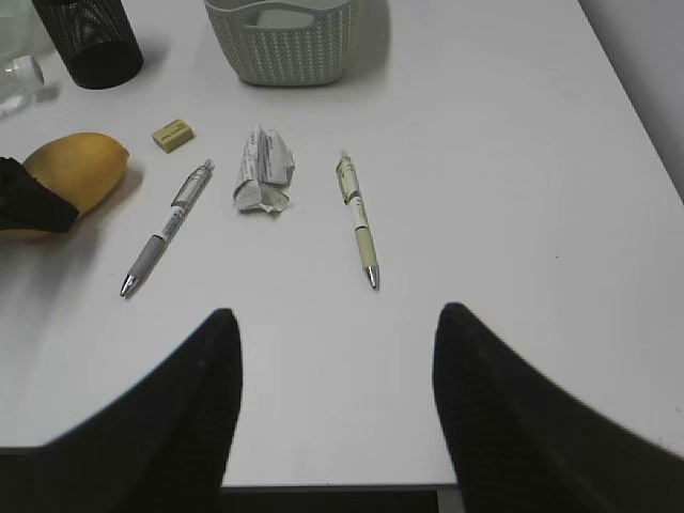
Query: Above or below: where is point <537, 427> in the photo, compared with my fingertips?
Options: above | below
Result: below
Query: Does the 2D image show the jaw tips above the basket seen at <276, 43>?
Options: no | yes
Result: no
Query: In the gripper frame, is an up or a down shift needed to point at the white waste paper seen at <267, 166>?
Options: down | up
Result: down
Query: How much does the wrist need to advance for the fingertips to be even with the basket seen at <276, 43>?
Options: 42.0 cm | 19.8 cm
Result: 42.0 cm
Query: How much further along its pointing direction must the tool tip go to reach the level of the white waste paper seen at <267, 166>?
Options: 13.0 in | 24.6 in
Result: 13.0 in
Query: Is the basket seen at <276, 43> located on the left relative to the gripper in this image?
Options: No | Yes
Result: Yes
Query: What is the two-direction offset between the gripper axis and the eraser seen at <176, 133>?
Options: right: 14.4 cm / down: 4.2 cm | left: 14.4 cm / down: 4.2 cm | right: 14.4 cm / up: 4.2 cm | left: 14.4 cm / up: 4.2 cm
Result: left: 14.4 cm / down: 4.2 cm
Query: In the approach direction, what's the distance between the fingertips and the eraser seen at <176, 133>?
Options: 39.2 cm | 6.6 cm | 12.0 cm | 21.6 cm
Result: 39.2 cm
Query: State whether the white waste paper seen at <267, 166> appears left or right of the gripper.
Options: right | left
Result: left
